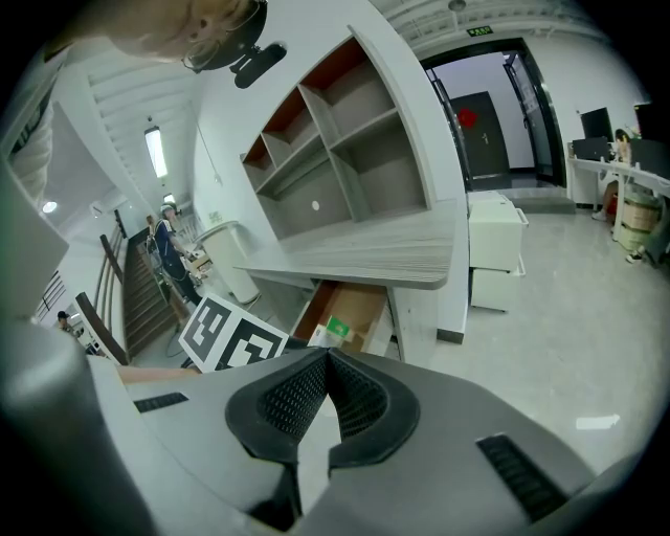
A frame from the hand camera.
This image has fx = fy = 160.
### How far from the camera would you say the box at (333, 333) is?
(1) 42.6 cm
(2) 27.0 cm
2

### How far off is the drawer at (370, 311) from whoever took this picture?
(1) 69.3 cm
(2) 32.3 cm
2

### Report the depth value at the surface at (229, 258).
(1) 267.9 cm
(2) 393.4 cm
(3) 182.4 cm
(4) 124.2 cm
4

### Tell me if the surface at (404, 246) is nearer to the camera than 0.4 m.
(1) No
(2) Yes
2

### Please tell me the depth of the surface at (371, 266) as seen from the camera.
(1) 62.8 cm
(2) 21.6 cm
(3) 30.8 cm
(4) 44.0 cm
2

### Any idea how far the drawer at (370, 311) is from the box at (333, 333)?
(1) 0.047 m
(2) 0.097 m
2

